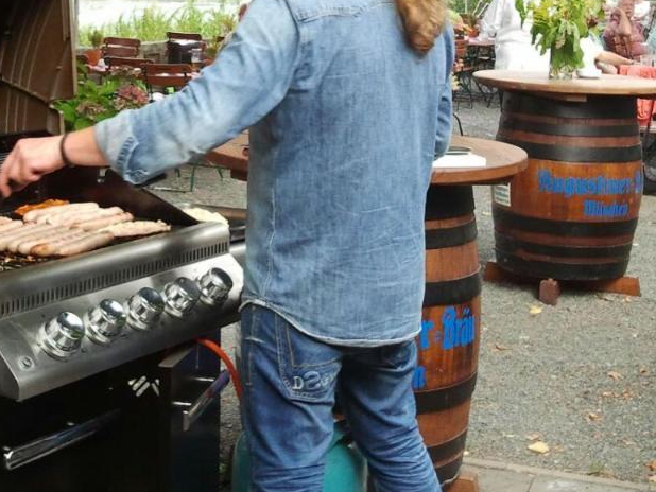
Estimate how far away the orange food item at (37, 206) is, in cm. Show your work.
Opposite edges: (11, 214), (64, 199)
Actual span ≈ 14.2 cm
Span in pixels = √((64 - 11)² + (214 - 199)²) = 55 px
Focal length ≈ 1200 px
Distance from the camera = focal length × actual span / span in pixels = 1200 × 14.2 / 55 = 309.8 cm
